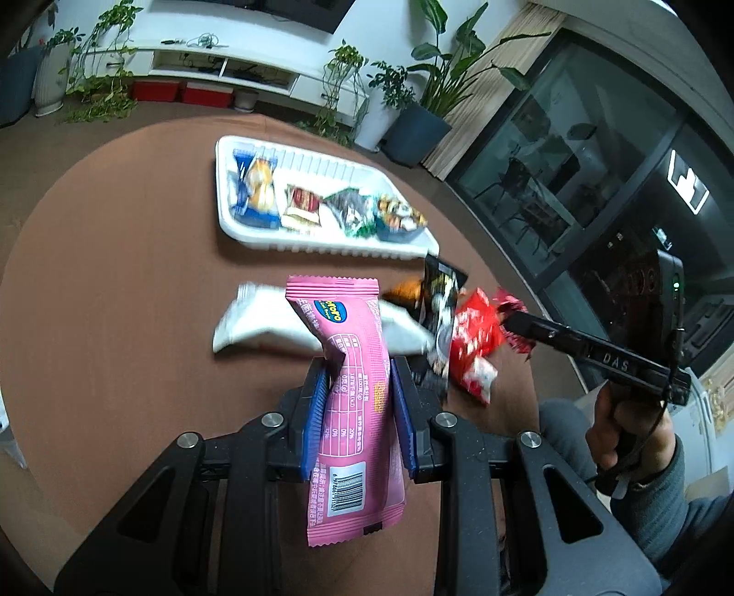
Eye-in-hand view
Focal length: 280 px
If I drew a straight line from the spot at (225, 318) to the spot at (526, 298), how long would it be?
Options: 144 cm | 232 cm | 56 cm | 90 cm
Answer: 232 cm
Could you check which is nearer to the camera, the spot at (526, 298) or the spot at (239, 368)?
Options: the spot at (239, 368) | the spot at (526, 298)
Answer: the spot at (239, 368)
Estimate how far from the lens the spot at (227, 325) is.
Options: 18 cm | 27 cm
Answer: 18 cm
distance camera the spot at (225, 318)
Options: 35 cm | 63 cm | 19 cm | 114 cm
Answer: 19 cm
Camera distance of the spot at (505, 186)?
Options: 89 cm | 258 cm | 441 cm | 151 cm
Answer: 258 cm
